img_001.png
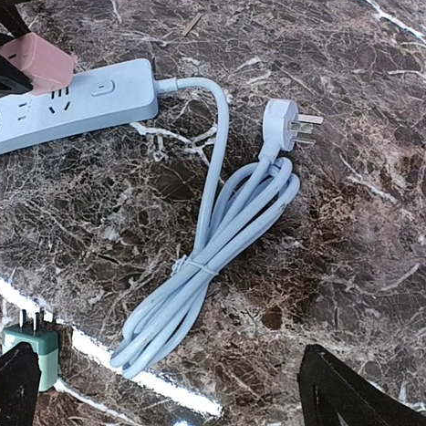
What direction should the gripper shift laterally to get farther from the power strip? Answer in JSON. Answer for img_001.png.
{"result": "right"}
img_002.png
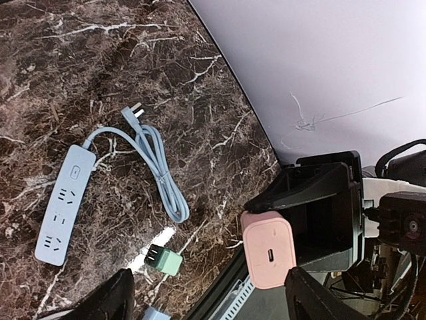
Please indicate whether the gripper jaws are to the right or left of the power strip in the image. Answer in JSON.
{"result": "right"}
